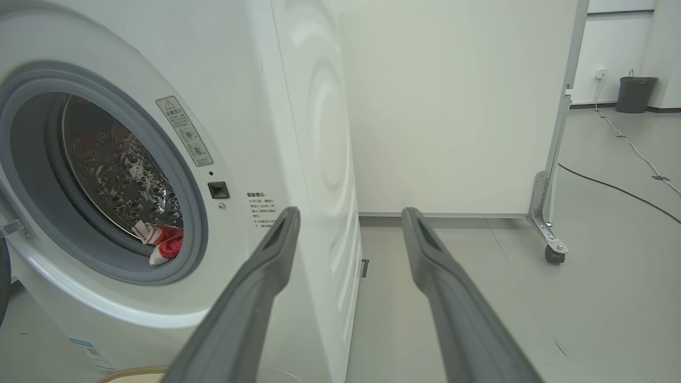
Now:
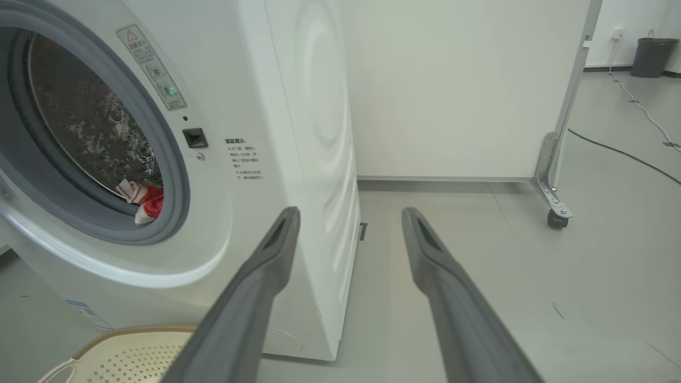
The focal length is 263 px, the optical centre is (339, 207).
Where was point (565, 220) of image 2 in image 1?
[562, 255]
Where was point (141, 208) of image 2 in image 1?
[156, 249]
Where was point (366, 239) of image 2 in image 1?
[368, 276]
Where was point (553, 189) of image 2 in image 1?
[548, 225]
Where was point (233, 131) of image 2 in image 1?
[254, 184]
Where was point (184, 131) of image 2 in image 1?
[209, 184]
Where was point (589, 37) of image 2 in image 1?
[570, 86]
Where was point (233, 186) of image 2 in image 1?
[251, 233]
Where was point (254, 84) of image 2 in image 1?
[275, 148]
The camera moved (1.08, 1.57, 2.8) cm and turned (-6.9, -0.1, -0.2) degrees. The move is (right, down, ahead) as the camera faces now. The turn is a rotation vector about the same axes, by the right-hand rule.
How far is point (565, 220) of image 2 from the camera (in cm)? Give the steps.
Match in image 1: (562, 255)
Lens distortion: too large to triangulate
Depth ≈ 73.2 cm
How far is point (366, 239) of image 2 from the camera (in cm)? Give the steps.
Match in image 1: (368, 276)
Lens distortion: small
Corrected for the turn = (368, 276) rotated by (6.9, 0.1, 0.2) degrees = (368, 243)
Parallax in y = 243 - 239 = 4 px, too small to triangulate
Depth ≈ 81.8 cm
